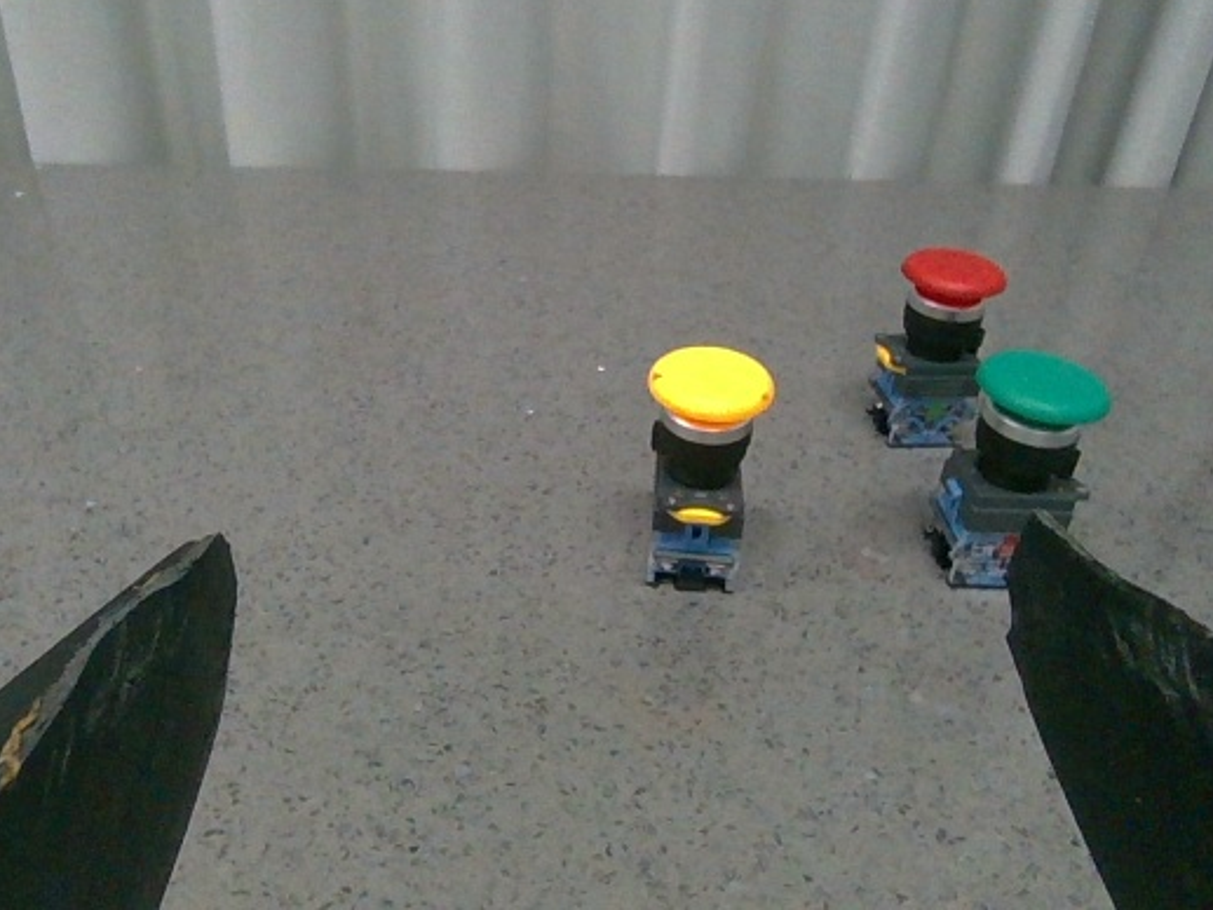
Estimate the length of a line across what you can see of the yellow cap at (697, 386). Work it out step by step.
Physical size ≈ 3.8 cm
Opposite edges: (648, 386), (773, 386)
Apparent size = 773 - 648 = 125 px
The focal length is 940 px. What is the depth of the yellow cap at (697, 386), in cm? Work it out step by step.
Depth = focal length × physical size / apparent size = 940 × 3.8 / 125 = 28.6 cm
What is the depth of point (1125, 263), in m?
0.558
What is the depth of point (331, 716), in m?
0.265
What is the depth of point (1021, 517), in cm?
29.6
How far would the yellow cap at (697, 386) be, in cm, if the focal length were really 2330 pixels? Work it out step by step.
Depth = focal length × physical size / apparent size = 2330 × 3.8 / 125 = 70.8 cm
